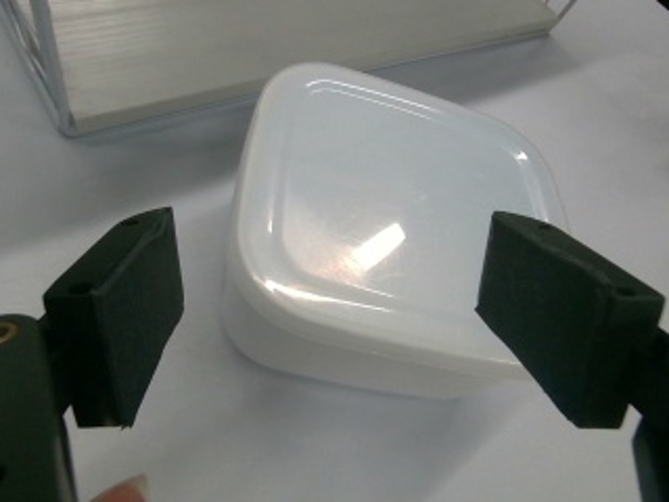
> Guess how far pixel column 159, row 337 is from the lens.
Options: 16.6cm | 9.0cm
9.0cm
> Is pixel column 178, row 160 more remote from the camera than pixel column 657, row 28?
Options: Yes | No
No
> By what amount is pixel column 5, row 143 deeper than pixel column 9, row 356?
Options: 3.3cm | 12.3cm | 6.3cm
12.3cm
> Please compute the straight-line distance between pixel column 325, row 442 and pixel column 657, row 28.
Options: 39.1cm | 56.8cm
56.8cm
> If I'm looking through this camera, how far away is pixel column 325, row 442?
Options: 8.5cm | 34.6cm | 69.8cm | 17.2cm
17.2cm
